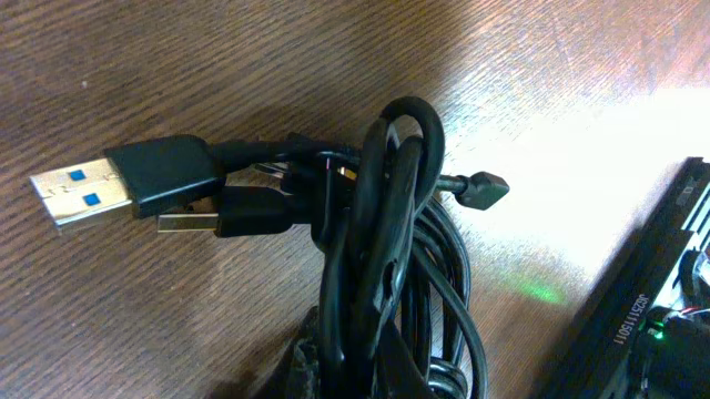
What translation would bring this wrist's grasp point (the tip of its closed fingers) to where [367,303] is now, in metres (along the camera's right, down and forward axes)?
(0.003, -0.012, -0.020)

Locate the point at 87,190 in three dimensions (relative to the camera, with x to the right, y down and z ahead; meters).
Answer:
(-0.060, -0.002, 0.080)

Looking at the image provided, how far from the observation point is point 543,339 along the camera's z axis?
8.87 inches

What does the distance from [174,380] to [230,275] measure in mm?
36

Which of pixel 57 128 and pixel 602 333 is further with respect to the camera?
pixel 602 333

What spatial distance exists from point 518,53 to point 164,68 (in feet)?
0.531

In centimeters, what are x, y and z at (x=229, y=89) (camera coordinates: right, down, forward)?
(-3.9, -3.4, 11.0)

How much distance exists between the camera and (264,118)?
11.7 cm

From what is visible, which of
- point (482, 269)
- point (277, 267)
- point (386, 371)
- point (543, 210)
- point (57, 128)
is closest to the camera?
point (386, 371)

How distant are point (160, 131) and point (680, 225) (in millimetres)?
360

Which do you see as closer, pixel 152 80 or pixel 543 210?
pixel 152 80

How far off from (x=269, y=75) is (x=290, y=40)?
0.047 ft

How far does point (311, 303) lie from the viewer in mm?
134

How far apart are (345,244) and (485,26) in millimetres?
138

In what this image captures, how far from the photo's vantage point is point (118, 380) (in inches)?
4.07

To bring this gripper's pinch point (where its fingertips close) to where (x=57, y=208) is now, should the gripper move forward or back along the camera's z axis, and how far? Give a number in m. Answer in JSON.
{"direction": "back", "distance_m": 0.019}

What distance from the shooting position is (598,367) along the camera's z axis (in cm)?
22.6

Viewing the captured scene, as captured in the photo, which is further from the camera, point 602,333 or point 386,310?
point 602,333

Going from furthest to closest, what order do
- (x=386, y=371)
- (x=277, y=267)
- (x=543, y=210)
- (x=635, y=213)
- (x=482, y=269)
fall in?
(x=635, y=213) → (x=543, y=210) → (x=482, y=269) → (x=277, y=267) → (x=386, y=371)

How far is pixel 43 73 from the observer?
0.087 metres

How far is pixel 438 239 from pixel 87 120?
0.116 meters

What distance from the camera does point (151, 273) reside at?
0.343 ft

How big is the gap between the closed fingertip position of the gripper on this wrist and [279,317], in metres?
0.043

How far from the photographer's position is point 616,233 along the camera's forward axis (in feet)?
0.867

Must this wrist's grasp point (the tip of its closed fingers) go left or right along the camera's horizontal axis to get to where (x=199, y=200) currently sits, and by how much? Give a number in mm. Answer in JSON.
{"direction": "left", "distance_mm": 39}

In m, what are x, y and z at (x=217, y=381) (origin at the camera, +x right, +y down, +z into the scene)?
(-0.046, 0.060, 0.118)

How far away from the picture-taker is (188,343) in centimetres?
11.2
